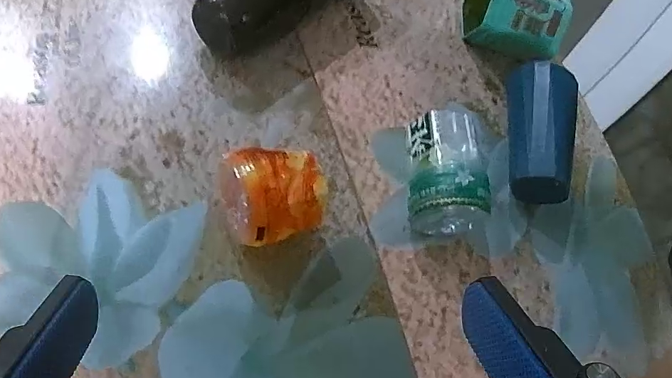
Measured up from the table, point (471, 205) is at 6.3 cm.
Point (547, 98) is 6.6 cm above the table.
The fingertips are 17.9 cm off the table.
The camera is 30.9 cm above the table.
